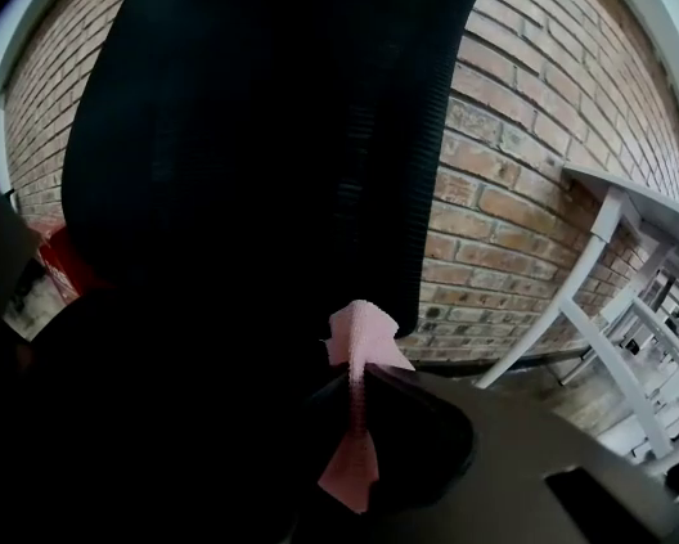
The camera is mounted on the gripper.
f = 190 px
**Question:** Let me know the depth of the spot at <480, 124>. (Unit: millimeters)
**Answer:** 244 millimeters.

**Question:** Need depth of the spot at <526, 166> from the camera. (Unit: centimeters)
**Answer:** 26.7 centimeters.

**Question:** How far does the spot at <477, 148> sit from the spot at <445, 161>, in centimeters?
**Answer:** 7.2 centimeters.

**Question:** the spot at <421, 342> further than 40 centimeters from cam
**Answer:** Yes.

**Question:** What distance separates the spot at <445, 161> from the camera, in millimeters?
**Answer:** 292 millimeters.

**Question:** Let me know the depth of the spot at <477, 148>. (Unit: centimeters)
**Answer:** 26.9 centimeters.

